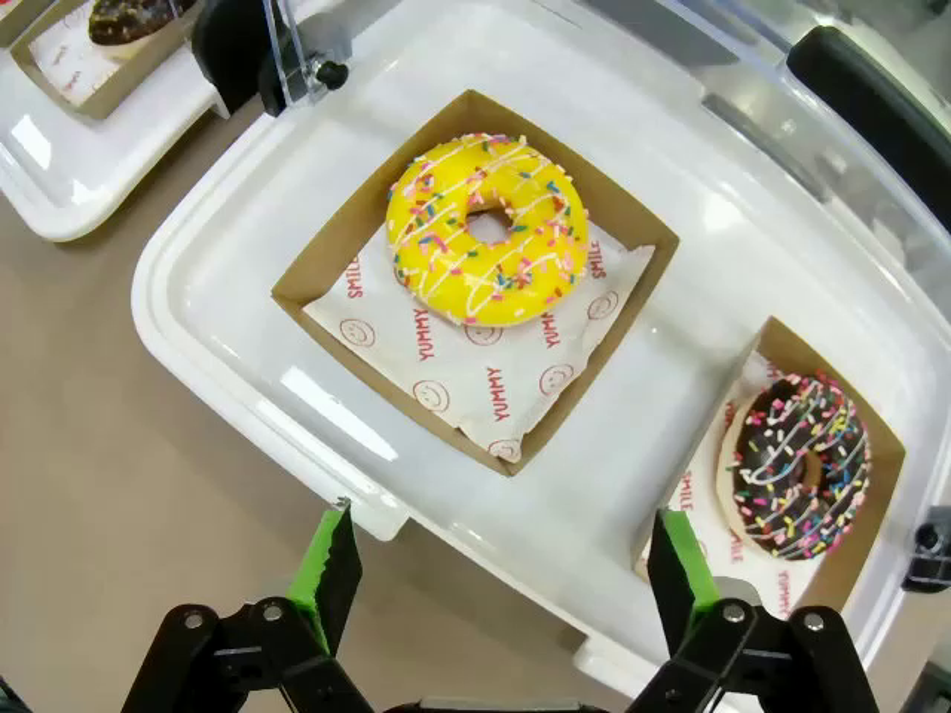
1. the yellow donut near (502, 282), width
3.6 in
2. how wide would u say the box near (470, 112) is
5.3 in
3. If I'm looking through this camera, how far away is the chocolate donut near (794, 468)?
8.6 in
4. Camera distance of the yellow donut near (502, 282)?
8.9 in
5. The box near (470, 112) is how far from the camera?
9.8 in
